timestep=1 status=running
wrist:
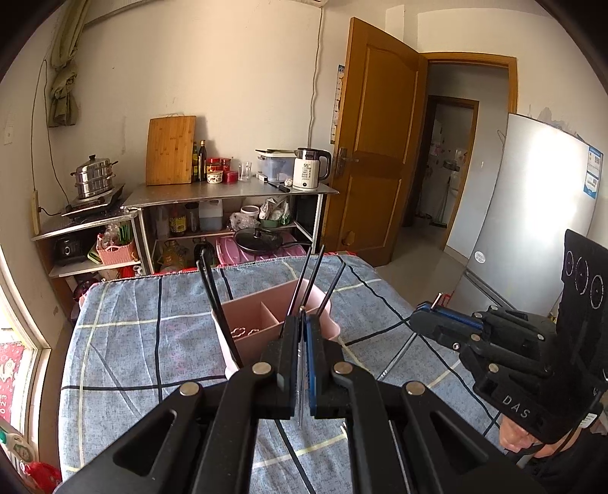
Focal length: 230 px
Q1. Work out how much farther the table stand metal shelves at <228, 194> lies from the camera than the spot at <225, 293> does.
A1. About 2.1 feet.

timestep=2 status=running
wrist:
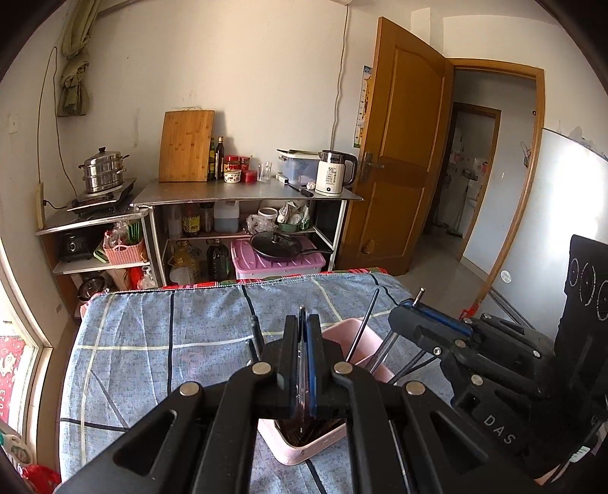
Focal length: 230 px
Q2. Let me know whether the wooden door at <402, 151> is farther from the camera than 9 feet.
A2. No.

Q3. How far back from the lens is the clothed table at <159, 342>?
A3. It's about 1.1 feet away.

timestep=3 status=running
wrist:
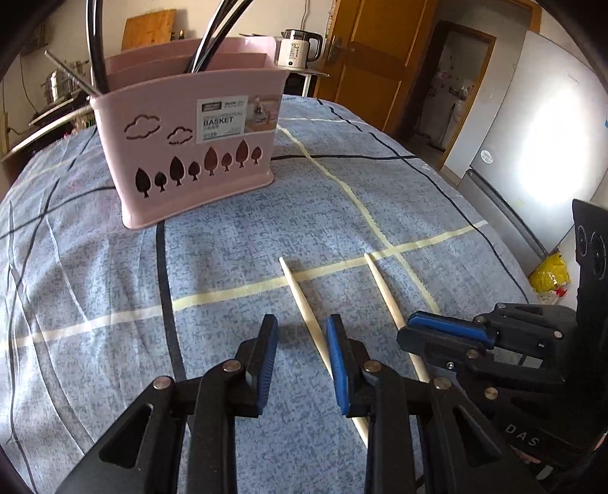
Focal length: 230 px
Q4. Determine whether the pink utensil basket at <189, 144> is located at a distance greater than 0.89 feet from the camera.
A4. No.

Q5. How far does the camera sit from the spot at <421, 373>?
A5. Somewhere near 0.4 feet.

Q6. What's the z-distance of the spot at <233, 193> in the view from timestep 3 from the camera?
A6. Around 0.6 feet.

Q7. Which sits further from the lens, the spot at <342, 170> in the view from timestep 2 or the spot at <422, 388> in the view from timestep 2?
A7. The spot at <342, 170> in the view from timestep 2 lies farther out.

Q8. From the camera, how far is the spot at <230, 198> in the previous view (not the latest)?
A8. It's about 3.4 feet away.

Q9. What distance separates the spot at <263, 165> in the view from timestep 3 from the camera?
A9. The spot at <263, 165> in the view from timestep 3 sits about 0.6 feet away.

